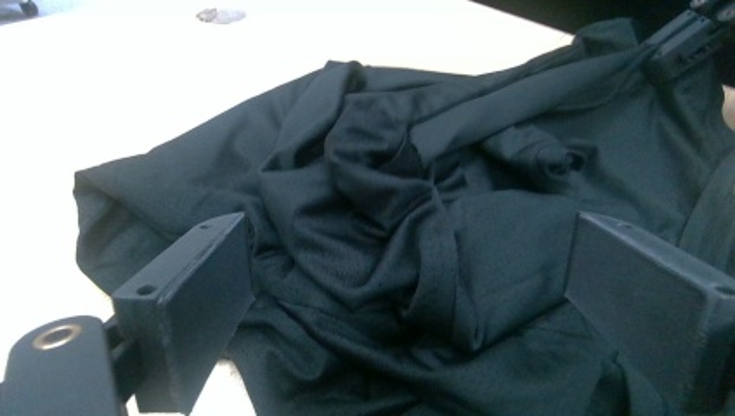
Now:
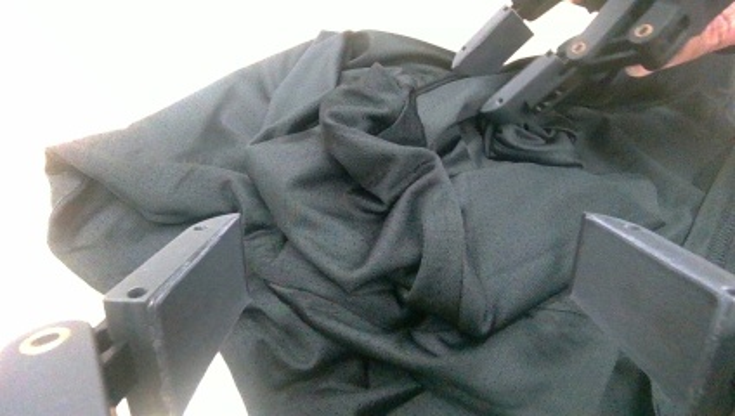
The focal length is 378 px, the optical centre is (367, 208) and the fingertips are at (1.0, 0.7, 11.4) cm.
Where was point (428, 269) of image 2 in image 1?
[424, 289]
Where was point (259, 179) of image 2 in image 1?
[269, 203]
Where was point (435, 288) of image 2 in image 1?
[431, 307]
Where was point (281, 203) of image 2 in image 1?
[289, 225]
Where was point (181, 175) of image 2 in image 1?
[198, 199]
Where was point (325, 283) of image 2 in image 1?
[329, 301]
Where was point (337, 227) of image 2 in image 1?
[341, 250]
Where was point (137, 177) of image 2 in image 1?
[158, 200]
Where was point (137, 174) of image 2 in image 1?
[158, 196]
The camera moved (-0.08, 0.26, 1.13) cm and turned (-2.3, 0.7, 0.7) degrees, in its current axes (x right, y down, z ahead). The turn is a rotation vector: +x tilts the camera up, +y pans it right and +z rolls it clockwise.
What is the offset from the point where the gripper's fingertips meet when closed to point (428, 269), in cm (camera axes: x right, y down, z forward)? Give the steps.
In image 1: (424, 289)
Lens distortion: small
Corrected for the turn = (424, 289) rotated by (2.3, -0.7, -0.7) degrees = (420, 272)
Disparity in x = 420 - 428 = -8 px, too small to triangulate
Estimated depth ~ 11.1 cm
Right of the camera = (x - centre x) * depth / focal length = (428 - 367) * 11.1 / 378 = 1.8 cm
Down from the camera = (y - centre y) * depth / focal length = (269 - 208) * 11.1 / 378 = 1.8 cm
Offset = (right, down, depth) - fingertips = (1.8, 1.8, 11.1) - (1.0, 0.7, 11.4) = (0.8, 1.1, -0.3) cm
If I closed now, would that point be between the fingertips? yes
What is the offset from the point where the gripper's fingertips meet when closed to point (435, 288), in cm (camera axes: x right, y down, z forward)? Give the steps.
In image 1: (431, 307)
Lens distortion: small
Corrected for the turn = (431, 307) rotated by (2.3, -0.7, -0.7) degrees = (427, 290)
Disparity in x = 427 - 435 = -8 px, too small to triangulate
Estimated depth ~ 11.0 cm
Right of the camera = (x - centre x) * depth / focal length = (435 - 367) * 11.0 / 378 = 2.0 cm
Down from the camera = (y - centre y) * depth / focal length = (288 - 208) * 11.0 / 378 = 2.3 cm
Offset = (right, down, depth) - fingertips = (2.0, 2.3, 11.0) - (1.0, 0.7, 11.4) = (1.0, 1.6, -0.4) cm
If I closed now, would that point be between the fingertips? maybe
